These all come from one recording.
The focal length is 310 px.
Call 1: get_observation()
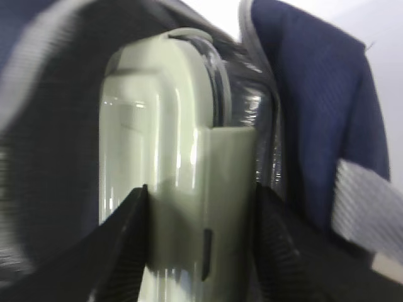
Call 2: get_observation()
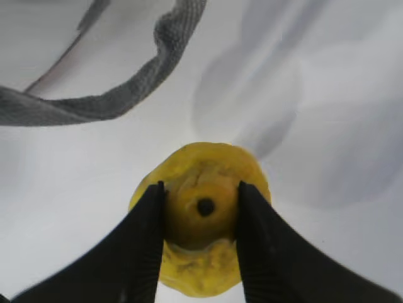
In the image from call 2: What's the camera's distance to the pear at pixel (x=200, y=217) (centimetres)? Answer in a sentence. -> The pear at pixel (x=200, y=217) sits about 10.5 centimeters away.
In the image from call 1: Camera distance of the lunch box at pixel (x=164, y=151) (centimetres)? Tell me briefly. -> 10.2 centimeters from the camera.
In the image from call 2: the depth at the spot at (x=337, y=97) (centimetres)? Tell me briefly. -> Around 20.8 centimeters.
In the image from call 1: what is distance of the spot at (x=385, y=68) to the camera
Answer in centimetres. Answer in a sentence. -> I'd estimate 25.0 centimeters.
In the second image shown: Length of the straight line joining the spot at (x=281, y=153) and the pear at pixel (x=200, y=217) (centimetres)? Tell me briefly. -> Around 12.8 centimeters.
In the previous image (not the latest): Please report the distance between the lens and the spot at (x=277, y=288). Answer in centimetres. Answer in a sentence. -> That's 8.5 centimeters.
